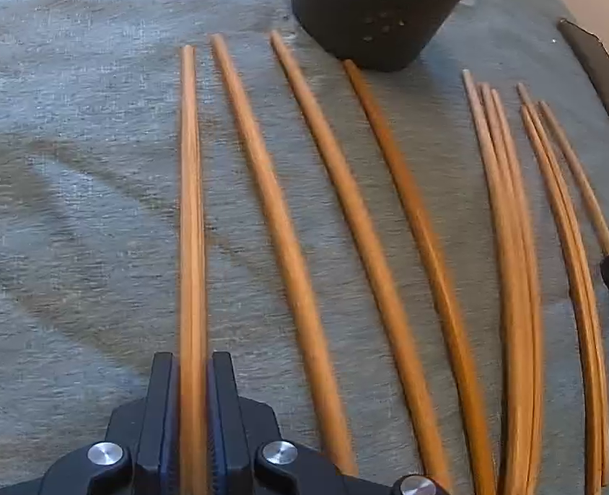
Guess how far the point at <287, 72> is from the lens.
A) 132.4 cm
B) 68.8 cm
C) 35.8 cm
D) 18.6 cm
D
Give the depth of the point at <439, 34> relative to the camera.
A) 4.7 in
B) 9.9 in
B
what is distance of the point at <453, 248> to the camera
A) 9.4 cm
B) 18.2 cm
B
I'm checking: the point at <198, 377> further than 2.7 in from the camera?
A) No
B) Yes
B
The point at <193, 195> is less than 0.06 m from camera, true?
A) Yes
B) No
B
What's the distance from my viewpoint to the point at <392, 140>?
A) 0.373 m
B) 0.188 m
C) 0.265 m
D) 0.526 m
B
